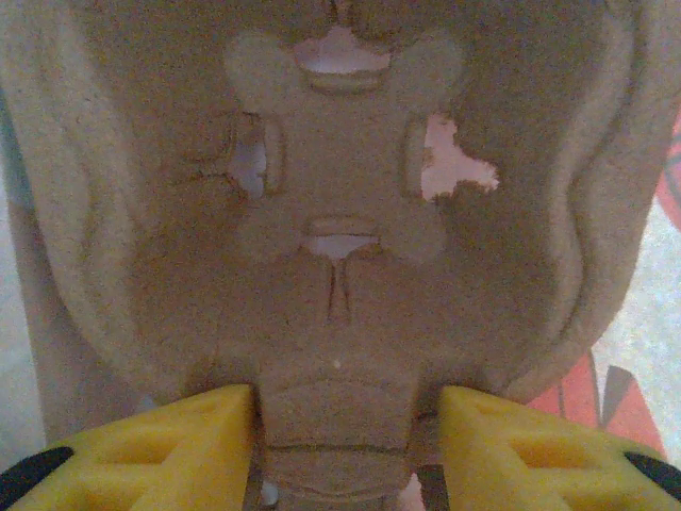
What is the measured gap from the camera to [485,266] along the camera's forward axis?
4.07 inches

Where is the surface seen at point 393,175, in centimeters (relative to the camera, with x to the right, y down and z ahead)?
(1.5, -2.3, 11.8)

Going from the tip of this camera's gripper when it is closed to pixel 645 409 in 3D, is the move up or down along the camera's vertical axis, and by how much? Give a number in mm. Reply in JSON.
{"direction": "down", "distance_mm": 22}

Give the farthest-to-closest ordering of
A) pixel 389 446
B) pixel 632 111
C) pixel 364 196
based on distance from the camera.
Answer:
pixel 364 196
pixel 389 446
pixel 632 111

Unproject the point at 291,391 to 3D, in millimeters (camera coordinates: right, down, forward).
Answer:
(-11, 29, 88)

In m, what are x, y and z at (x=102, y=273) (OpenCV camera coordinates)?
(-0.048, 0.004, 0.083)

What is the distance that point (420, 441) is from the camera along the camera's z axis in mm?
94

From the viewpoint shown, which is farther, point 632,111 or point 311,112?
point 311,112

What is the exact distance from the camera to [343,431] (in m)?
0.090

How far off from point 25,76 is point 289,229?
66 millimetres

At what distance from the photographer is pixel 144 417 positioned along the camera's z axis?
7.3 centimetres

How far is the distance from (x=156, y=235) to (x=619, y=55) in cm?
9.3

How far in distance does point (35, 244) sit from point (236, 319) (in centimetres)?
4.3

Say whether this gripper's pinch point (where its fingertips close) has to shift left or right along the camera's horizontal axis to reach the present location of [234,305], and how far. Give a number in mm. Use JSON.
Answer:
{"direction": "left", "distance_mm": 27}

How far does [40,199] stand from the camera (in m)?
0.075

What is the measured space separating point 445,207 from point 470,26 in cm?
4.8

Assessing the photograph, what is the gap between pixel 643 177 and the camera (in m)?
0.073

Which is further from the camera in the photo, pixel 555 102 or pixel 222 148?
pixel 222 148

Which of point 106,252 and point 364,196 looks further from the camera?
point 364,196

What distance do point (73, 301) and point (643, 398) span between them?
0.593 feet

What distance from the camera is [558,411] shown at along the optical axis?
145mm

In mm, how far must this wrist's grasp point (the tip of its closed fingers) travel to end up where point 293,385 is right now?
14

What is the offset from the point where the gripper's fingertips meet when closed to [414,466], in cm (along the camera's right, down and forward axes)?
(1.6, 1.4, 0.0)

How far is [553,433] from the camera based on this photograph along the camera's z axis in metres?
0.069

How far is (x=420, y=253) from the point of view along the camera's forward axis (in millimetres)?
119

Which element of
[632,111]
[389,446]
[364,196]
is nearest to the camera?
[632,111]

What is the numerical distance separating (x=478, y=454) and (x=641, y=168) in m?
0.057
